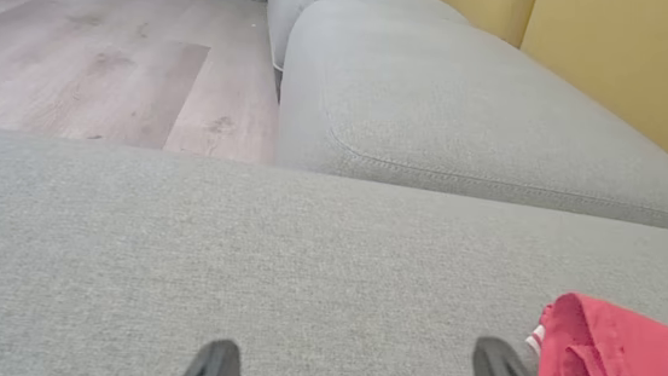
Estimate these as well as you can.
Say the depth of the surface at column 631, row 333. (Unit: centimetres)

approximately 23.4 centimetres

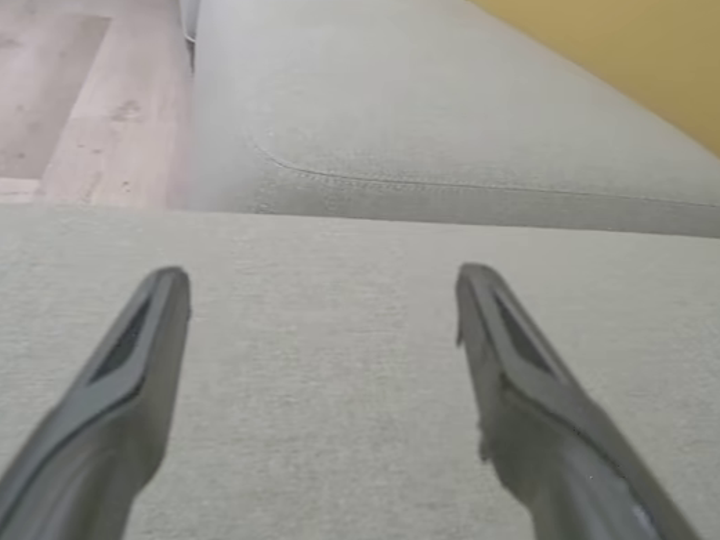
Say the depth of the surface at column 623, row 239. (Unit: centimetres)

approximately 45.3 centimetres

